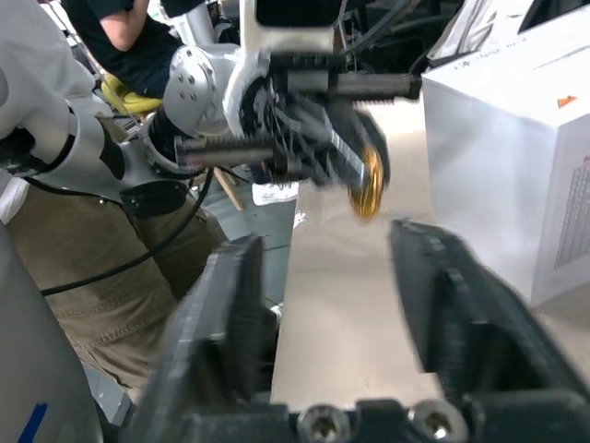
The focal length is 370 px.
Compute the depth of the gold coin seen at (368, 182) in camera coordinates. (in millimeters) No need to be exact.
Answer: 104
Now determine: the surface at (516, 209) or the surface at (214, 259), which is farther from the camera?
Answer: surface at (516, 209)
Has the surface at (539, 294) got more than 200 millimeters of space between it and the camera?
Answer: yep
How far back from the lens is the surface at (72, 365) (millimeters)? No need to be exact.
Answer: 246
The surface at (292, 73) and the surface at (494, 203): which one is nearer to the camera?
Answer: surface at (292, 73)
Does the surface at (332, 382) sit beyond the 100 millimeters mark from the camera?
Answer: yep
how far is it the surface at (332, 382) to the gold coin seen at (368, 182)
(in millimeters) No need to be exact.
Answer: 194
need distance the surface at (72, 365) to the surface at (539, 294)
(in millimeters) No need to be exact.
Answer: 321
